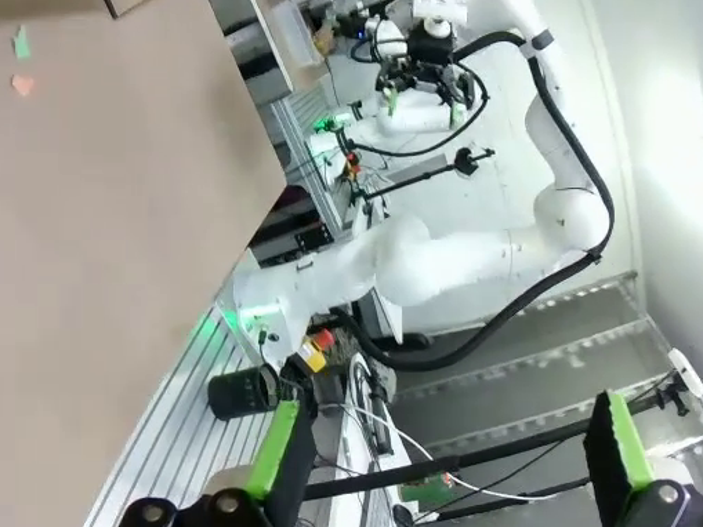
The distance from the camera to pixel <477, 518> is 2.7 metres.
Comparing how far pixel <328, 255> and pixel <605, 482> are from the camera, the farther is pixel <328, 255>.
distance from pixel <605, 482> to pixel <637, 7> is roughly 3.0 metres
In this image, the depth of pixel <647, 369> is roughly 3.2 metres.
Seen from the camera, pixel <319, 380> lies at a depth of 1.2 metres.
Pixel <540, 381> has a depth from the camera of 3.5 metres.
